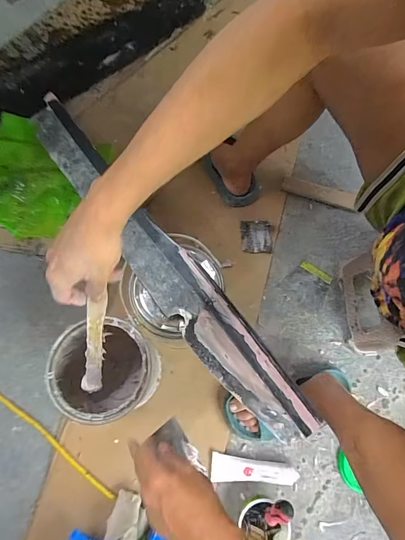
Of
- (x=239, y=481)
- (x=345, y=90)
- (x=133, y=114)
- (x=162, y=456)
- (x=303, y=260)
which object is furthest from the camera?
(x=133, y=114)

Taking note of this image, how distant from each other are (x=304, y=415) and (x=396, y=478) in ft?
0.389

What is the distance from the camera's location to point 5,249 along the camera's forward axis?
77.5 centimetres

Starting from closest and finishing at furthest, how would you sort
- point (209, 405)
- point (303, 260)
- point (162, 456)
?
point (162, 456)
point (209, 405)
point (303, 260)

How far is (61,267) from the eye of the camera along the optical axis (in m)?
0.319

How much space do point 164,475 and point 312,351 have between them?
1.571ft

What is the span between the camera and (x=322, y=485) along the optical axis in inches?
26.76

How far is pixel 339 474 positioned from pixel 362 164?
60.0cm

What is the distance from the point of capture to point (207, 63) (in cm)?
26.4

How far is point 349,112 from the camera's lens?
47.4cm

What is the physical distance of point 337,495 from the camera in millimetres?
674

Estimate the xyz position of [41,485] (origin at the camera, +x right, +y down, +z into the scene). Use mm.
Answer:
(-316, 422, 664)

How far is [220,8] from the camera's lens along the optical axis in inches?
38.95

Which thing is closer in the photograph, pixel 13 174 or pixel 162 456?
pixel 162 456

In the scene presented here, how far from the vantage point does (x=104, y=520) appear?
0.624 metres

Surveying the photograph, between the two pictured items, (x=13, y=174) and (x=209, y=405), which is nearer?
(x=209, y=405)

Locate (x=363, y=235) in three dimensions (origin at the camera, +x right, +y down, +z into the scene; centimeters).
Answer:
(39.3, -8.4, 82.8)

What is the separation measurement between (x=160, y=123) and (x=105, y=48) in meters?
0.925

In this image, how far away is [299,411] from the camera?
45.9cm

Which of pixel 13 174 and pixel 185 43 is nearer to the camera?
pixel 13 174

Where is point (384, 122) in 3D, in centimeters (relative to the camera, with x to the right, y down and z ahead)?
(25.7, -20.8, 47.9)

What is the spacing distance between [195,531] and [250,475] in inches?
14.80

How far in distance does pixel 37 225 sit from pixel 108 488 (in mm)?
574
